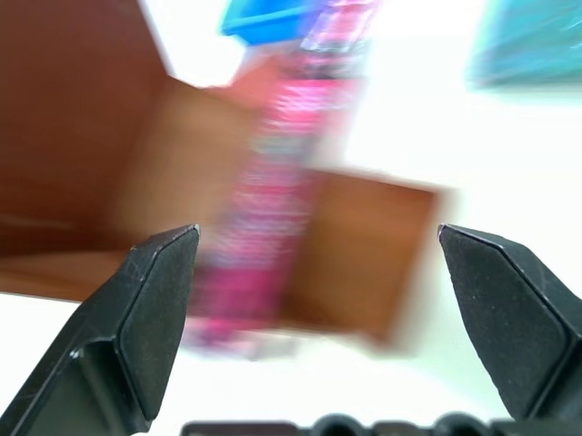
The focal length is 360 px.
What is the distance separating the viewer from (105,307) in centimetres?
6.4

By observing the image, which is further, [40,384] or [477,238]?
[477,238]

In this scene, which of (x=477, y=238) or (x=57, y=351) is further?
(x=477, y=238)

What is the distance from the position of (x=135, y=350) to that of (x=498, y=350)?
0.244 feet

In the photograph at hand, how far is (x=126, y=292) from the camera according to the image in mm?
67

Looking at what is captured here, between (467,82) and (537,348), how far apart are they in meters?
0.363

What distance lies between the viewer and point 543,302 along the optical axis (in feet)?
0.213

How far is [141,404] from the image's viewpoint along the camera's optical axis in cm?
6.7

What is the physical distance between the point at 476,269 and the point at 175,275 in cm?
7.3

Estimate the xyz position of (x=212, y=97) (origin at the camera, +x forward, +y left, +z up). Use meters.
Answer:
(0.325, 0.071, 0.111)

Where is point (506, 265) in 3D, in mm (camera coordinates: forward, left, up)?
(75, -45, -10)

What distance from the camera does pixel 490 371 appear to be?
0.080m

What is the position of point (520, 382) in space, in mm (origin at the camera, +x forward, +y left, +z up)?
(70, -46, -33)

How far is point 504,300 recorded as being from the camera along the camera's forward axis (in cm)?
7.5

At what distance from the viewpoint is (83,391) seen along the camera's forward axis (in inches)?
2.26

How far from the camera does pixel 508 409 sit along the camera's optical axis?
73 millimetres

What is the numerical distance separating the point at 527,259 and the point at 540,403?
2.8 cm

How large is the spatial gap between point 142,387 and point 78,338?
1.5cm

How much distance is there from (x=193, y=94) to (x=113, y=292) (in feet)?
0.956

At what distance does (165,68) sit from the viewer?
29.8cm
